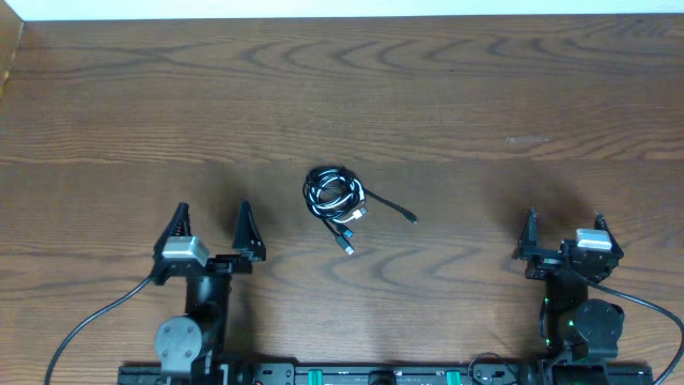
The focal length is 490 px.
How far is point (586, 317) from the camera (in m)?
0.587
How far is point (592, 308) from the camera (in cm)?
59.1
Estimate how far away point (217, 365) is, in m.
0.627
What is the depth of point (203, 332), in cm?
56.9
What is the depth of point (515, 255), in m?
0.733
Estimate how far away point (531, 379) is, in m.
0.694
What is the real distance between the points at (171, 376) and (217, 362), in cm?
10.0
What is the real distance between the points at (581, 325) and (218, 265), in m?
0.458
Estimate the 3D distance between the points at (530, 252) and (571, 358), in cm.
15.2
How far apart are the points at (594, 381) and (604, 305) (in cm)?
10.9
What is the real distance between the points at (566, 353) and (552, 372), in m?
0.041
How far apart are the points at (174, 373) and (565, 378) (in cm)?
48.5
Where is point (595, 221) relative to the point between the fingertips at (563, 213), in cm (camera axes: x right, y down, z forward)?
4.5, 1.3, -0.8
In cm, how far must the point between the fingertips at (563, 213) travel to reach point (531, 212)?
5.1
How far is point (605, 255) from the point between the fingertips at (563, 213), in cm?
8.5
